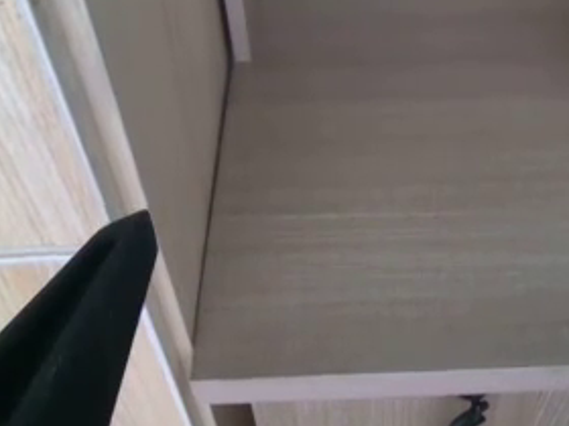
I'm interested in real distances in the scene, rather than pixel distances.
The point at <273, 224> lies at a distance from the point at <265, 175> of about 2 inches.
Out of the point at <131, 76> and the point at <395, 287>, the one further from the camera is the point at <395, 287>.
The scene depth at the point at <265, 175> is 20 inches.
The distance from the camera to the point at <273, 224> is 19 inches.
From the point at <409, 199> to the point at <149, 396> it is 9 inches.
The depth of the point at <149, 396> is 17 inches.
